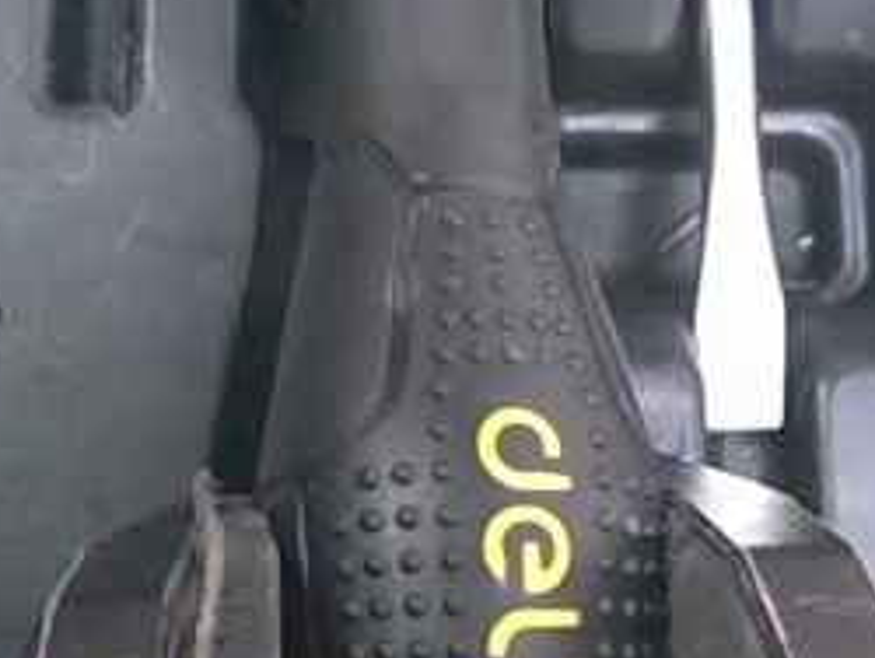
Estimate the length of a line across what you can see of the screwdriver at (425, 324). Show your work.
True size: about 2.0 cm
Opposite edges: (285, 335), (606, 312)
Size in pixels = sqrt((606 - 285)^2 + (335 - 312)^2) = 322 px
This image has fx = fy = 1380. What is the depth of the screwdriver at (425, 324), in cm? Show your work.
Distance from the camera = focal length * true size / size in pixels = 1380 * 2.0 / 322 = 8.6 cm
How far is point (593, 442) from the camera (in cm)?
8.2
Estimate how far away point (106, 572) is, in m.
0.075
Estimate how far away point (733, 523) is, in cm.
7.7
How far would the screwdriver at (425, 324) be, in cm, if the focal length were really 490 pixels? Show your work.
Distance from the camera = focal length * true size / size in pixels = 490 * 2.0 / 322 = 3.0 cm
